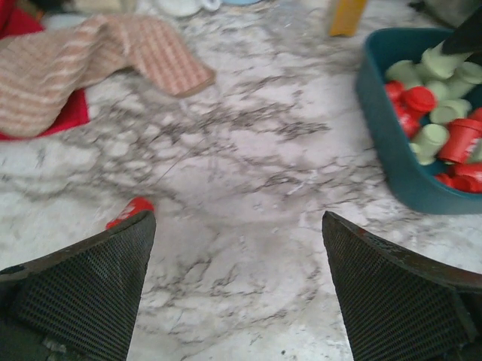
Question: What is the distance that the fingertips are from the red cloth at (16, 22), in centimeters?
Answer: 40.6cm

